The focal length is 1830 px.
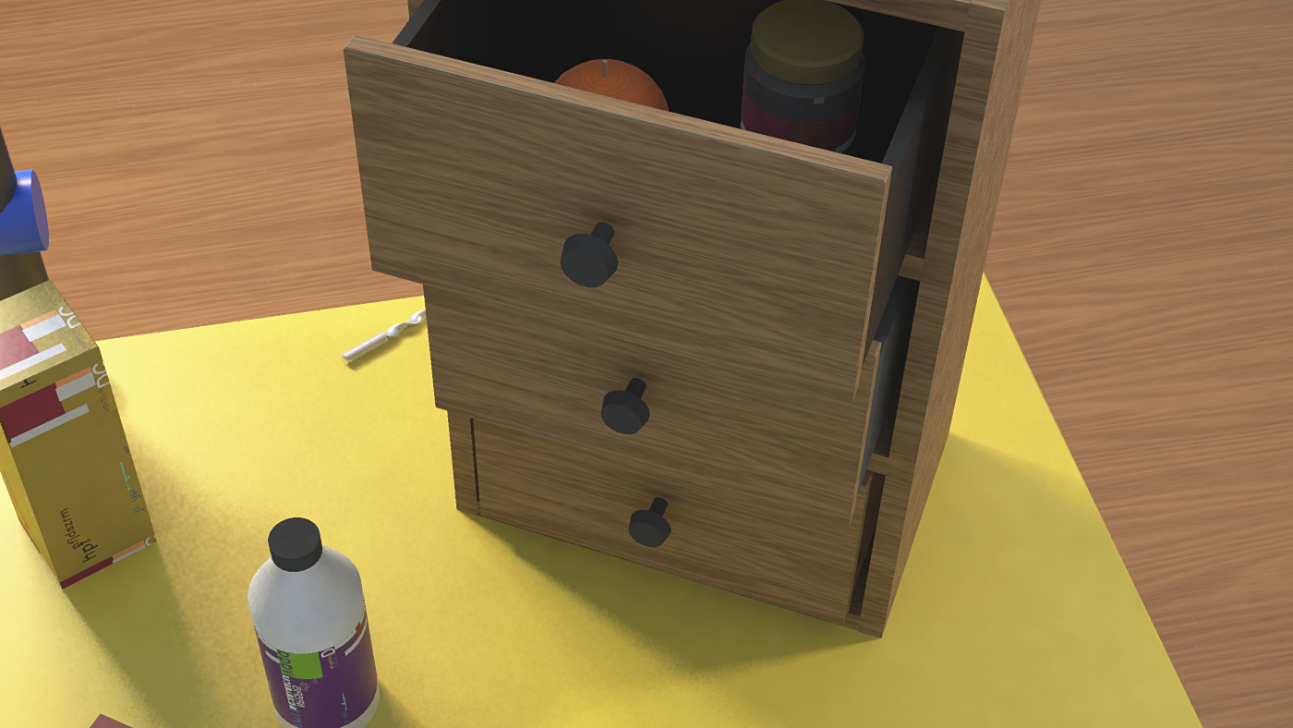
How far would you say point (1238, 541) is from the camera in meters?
2.135

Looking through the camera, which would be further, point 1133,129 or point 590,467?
point 1133,129

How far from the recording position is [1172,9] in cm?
282.9

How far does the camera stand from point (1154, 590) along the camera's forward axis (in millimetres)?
2086

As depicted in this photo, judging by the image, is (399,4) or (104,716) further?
(399,4)

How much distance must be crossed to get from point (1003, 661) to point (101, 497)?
60.7 centimetres

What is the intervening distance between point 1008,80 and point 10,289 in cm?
70.0

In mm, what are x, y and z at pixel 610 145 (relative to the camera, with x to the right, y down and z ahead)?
(-17, -100, 839)

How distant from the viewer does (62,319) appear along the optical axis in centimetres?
114.2

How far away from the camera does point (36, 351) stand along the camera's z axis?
112.3 cm

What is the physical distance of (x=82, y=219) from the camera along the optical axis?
247.1 cm

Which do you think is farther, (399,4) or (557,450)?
(399,4)

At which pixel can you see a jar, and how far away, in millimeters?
(804, 75), 930 millimeters

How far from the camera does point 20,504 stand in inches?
48.25

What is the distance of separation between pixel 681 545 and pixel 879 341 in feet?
0.895

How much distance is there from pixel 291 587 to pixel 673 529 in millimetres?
263

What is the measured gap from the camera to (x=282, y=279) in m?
2.400

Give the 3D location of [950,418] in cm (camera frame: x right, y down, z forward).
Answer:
(22.0, 4.0, 132.4)
